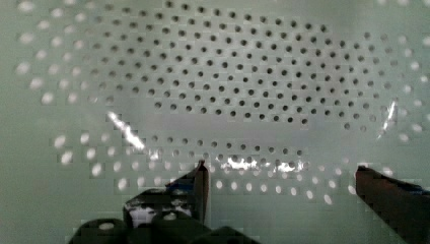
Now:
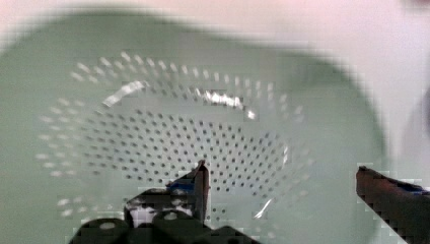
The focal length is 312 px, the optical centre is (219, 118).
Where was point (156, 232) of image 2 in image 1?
on the gripper
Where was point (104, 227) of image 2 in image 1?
on the gripper
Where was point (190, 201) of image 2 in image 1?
on the gripper
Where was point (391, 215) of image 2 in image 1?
on the gripper
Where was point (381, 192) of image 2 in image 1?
on the gripper
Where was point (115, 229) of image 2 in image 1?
on the gripper
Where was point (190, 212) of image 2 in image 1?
on the gripper
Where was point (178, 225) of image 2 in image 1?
on the gripper
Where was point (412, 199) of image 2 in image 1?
on the gripper
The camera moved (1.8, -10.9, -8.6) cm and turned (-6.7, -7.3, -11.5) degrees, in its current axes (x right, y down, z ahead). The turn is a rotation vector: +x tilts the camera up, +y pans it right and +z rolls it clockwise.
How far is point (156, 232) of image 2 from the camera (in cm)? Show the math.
Same point in image 1: it moves with the camera, so can't triangulate
Depth by eye ≈ 10.0 cm
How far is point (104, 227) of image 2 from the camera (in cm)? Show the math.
Same point in image 1: it moves with the camera, so can't triangulate
Depth by eye ≈ 9.6 cm
